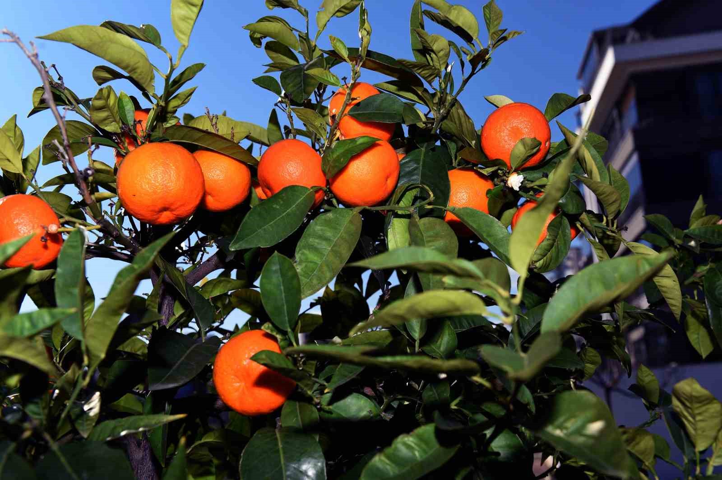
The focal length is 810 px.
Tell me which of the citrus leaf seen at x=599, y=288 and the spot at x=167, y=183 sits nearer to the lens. Comparing the citrus leaf seen at x=599, y=288 and the spot at x=167, y=183, the smaller distance from the camera belongs to the citrus leaf seen at x=599, y=288.
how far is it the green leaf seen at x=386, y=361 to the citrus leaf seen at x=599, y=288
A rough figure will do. The 3D distance between the green leaf seen at x=386, y=361 and the citrus leaf seen at x=599, y=288 comes to 14 centimeters.
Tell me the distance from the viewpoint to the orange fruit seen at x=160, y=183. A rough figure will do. Seen from the camera, the orange fruit seen at x=160, y=183 lies at a depth of 67 centimeters.
